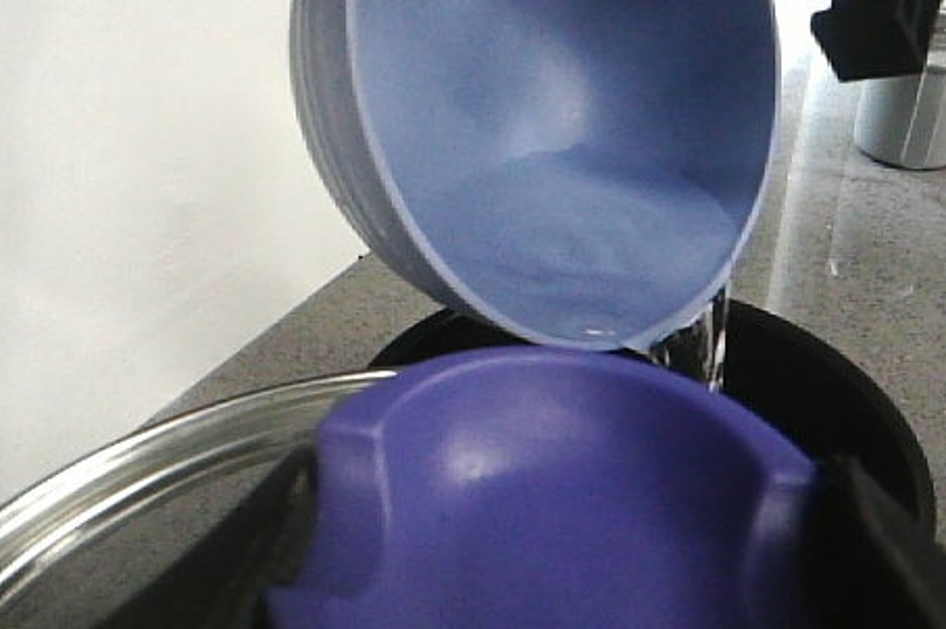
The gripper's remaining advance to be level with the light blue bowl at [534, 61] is 21.0 cm.
